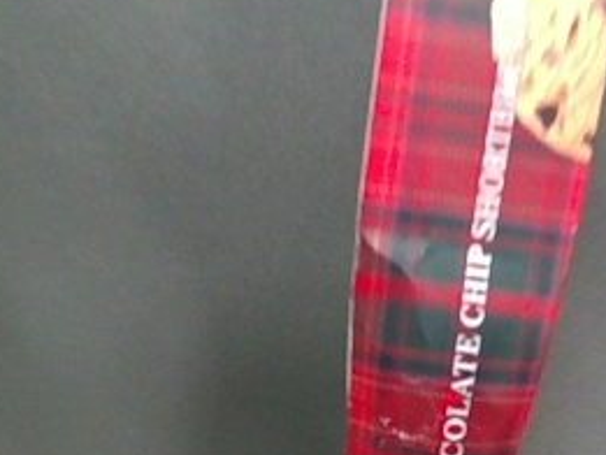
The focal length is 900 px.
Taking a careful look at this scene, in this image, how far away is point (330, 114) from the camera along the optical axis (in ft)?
0.81

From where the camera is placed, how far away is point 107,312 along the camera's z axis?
0.848 feet

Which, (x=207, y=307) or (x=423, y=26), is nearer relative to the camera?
(x=423, y=26)

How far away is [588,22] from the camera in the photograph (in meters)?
0.15

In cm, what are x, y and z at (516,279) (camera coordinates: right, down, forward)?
(3.8, 0.9, 15.7)

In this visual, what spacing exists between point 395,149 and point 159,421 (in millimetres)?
138

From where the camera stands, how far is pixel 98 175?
0.25 meters

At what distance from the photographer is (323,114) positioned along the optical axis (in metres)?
0.25

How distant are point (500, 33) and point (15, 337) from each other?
0.17 meters

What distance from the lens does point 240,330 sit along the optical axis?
0.26 m

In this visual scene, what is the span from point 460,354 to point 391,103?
46mm

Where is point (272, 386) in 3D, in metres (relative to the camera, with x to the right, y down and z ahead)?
(-0.008, 0.045, 0.256)

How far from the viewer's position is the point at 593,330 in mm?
246

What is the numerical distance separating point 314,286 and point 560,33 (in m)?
0.12

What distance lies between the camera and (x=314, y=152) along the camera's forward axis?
0.815ft

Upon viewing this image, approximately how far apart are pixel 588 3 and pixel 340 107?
0.11 meters

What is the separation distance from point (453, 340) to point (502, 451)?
0.03m

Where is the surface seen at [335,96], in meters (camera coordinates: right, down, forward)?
(0.010, -0.035, 0.247)

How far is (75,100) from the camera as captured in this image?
0.829 feet

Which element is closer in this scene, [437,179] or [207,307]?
[437,179]

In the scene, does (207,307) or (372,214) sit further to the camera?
(207,307)
